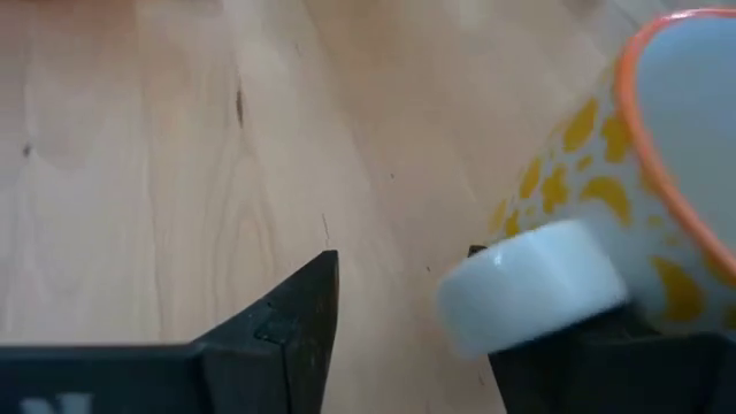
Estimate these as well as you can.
Q: left or right of the gripper, the flower-patterned mug?
A: right
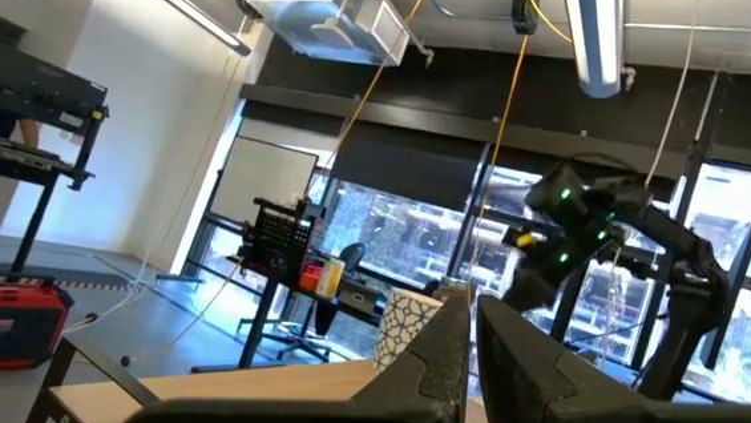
Q: left or right of the gripper, the black frame rail located at <48, 406>?
A: left
